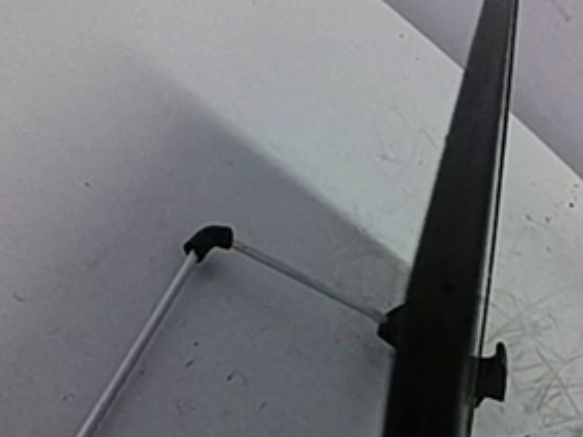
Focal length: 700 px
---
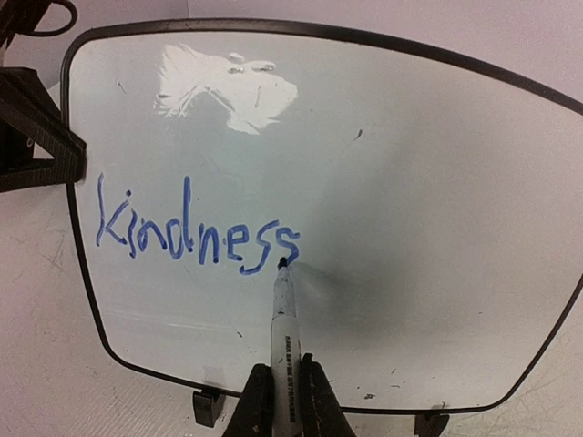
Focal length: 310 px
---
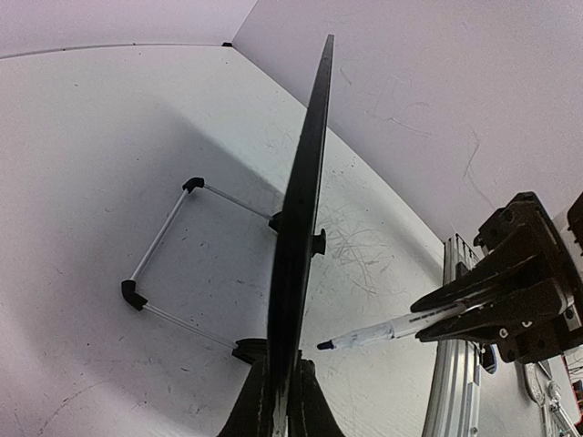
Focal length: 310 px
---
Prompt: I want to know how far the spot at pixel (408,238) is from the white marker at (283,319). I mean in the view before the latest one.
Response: ~0.06 metres.

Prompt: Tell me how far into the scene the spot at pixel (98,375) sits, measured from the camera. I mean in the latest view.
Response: ~0.17 metres.

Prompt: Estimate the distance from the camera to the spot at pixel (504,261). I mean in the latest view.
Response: ~0.14 metres.

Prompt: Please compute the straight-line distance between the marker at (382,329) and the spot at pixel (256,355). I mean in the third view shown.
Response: ~0.14 metres.

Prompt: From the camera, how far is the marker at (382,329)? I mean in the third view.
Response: ~0.13 metres.

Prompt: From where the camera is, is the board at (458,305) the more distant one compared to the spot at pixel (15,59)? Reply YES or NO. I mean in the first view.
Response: NO.

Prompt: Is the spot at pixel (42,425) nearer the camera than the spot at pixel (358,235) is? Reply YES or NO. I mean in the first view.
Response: YES.

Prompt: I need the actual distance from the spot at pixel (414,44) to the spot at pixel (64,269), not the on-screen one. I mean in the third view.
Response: ~0.70 metres.

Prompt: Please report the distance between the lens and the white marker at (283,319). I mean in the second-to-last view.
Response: ~0.10 metres.

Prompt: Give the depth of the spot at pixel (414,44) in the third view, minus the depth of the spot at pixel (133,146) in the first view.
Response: 0.17 metres.

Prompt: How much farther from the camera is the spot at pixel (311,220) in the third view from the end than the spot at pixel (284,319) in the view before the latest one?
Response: 0.30 metres.

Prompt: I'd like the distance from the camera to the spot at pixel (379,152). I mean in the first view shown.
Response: ~0.50 metres.

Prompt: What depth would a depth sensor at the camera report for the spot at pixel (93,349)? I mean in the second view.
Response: ~0.21 metres.

